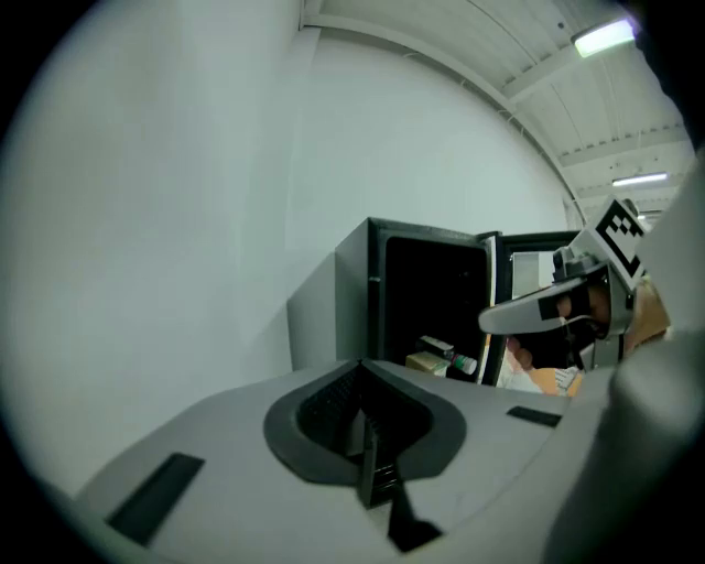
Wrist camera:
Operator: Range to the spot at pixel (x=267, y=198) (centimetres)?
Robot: It's 48.4 cm away.
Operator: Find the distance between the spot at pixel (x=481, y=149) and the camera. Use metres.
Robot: Estimated at 0.858 m.
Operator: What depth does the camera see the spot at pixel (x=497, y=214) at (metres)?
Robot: Its depth is about 0.898 m.
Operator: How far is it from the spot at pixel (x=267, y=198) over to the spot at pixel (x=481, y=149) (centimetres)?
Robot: Roughly 145.5 cm in a straight line.
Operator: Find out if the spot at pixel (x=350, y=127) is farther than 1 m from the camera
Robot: no
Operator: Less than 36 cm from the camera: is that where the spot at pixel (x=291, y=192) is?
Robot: no
